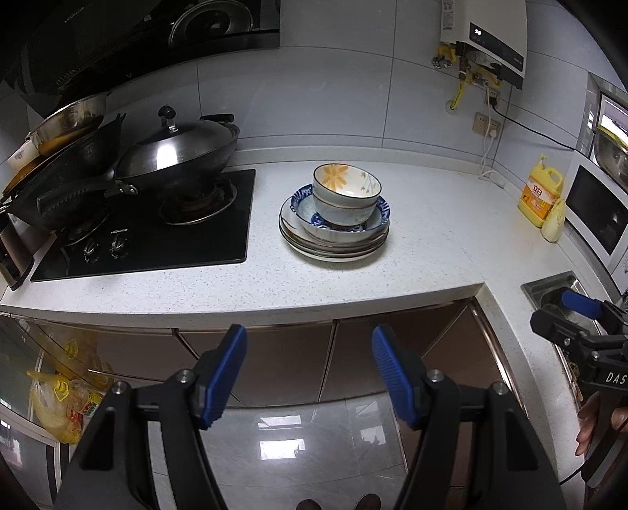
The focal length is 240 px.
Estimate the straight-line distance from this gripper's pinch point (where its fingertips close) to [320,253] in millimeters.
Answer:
232

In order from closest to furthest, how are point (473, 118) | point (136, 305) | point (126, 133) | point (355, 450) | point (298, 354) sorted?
point (136, 305), point (298, 354), point (126, 133), point (473, 118), point (355, 450)

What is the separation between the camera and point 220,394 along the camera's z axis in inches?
2.89

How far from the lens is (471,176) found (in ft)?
2.558

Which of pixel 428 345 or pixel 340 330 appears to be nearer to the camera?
pixel 340 330

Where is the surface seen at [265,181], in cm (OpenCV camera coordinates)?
(-12.1, -22.2, 60.9)

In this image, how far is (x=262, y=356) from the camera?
0.464 m

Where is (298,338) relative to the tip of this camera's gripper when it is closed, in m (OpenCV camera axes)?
(-0.023, 0.100, 0.292)

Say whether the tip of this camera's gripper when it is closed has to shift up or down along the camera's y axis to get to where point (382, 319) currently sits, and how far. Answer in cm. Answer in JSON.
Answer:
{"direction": "down", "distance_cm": 6.3}

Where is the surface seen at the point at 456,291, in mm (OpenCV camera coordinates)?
(258, 48, 370)

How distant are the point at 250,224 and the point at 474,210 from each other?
1.984 feet

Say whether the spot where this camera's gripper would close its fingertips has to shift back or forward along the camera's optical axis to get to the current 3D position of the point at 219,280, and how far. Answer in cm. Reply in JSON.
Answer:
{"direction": "forward", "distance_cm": 22.8}

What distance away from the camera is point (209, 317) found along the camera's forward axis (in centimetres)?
32.5

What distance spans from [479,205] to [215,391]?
0.789 metres

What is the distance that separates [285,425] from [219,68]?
4.222 ft

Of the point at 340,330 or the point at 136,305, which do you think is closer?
the point at 136,305

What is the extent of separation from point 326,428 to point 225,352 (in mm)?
994

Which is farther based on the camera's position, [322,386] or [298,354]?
[322,386]

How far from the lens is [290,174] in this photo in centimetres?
64.4

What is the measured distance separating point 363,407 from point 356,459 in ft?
0.796

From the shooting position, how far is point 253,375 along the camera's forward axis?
54.7 cm

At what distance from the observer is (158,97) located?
48.4cm

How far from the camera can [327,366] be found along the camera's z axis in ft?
1.813

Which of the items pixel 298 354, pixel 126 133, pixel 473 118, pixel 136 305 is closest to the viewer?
pixel 136 305

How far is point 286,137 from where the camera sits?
670mm

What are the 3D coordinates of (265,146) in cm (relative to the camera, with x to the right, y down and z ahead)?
(-14.3, -36.8, 68.0)

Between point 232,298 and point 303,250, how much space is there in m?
0.129
